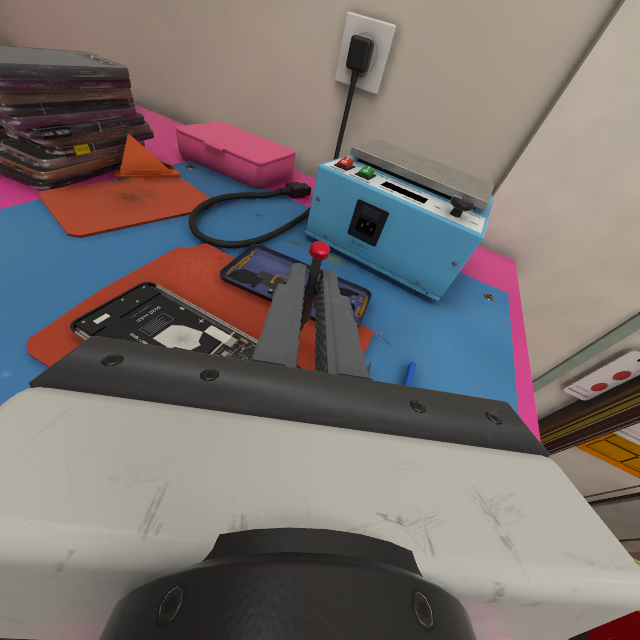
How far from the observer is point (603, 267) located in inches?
18.25

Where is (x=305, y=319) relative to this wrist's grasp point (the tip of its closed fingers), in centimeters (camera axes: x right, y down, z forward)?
(-0.6, 3.0, 2.0)

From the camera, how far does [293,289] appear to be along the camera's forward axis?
0.154 meters

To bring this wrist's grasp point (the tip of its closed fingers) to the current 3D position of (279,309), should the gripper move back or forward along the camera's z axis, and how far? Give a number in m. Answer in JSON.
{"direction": "back", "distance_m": 0.075}

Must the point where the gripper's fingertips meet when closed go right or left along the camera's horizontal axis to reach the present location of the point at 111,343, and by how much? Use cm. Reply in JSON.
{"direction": "left", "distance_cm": 5.0}

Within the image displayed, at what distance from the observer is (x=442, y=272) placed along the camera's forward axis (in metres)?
0.328

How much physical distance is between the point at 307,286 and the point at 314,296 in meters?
0.010

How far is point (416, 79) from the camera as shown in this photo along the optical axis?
43.7 cm

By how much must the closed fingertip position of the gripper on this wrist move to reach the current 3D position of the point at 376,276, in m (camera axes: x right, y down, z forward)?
(0.085, -0.030, 0.165)

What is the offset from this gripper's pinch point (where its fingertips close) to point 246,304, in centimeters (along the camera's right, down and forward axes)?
(-7.0, 1.4, 7.4)

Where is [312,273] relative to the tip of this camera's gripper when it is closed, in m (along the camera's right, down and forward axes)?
(0.001, -0.003, -0.017)

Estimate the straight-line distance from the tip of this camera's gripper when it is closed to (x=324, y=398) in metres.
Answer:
0.144

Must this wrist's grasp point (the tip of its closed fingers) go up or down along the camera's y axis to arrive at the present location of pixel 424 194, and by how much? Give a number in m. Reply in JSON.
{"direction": "up", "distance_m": 0.129}

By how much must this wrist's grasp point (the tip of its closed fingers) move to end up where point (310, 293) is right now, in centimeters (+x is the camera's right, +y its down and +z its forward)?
(-0.1, 1.0, -0.4)

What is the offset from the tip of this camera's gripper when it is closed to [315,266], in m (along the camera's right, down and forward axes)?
(0.003, -0.007, -0.022)

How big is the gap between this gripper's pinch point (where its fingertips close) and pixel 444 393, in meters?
0.140

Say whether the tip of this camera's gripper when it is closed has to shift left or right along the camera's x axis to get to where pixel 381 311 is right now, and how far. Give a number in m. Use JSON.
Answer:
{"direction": "right", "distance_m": 0.081}

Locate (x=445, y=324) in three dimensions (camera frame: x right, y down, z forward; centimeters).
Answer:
(15.6, 0.6, 33.2)

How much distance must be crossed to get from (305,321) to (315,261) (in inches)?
2.48
